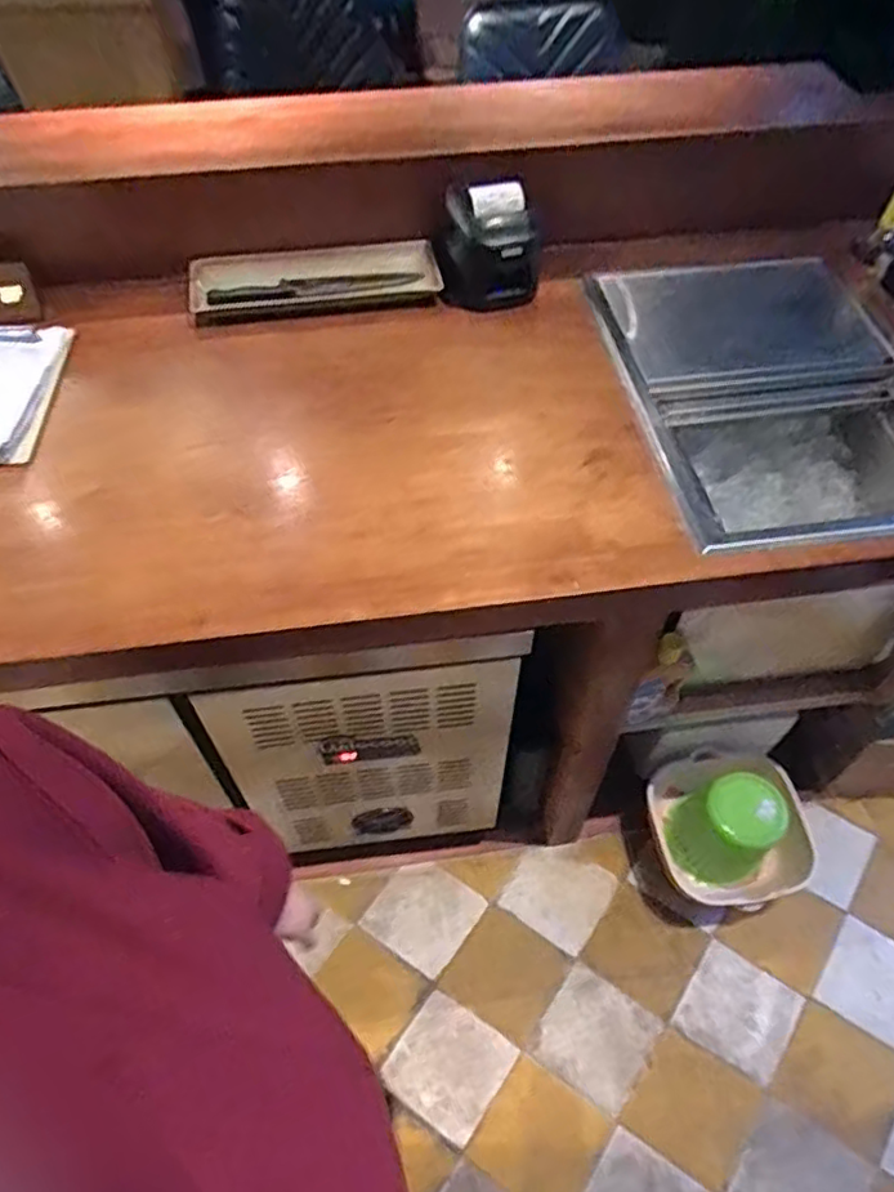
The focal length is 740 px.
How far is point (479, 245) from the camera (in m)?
1.117
